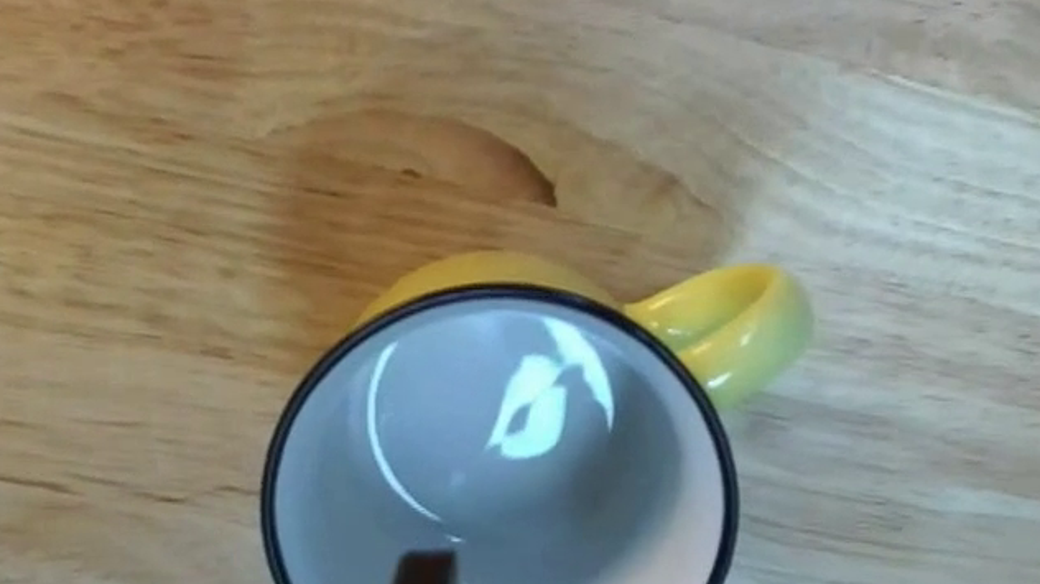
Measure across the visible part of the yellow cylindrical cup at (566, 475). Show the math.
True size ≈ 9.1 cm
Edges: (301, 383), (735, 534)
Apparent size = √((735 − 301)² + (534 − 383)²) = 460 px
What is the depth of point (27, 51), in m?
0.291
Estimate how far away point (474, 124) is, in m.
0.303
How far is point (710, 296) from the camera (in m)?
0.287
